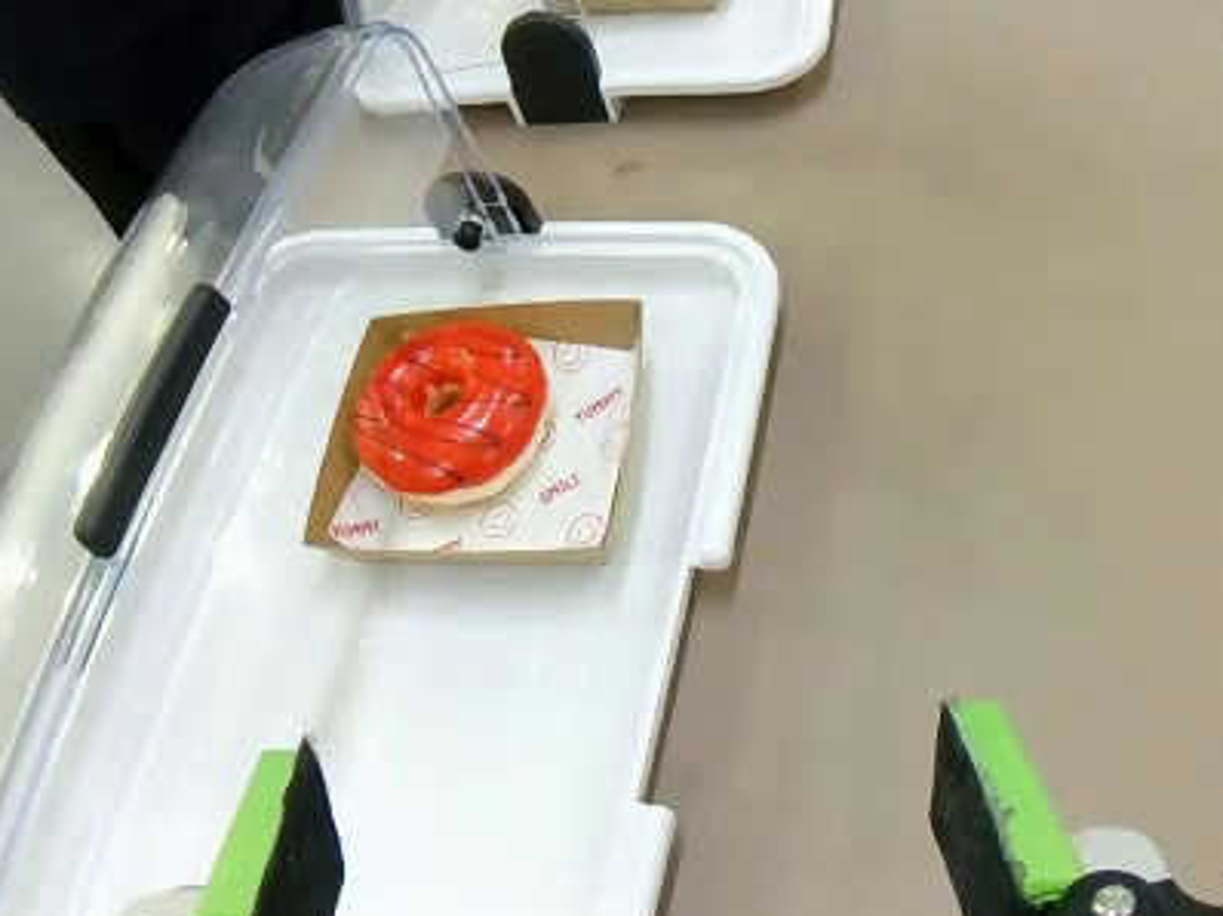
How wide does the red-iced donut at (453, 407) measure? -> 87 mm.
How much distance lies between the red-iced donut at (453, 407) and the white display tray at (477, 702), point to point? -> 134 mm.
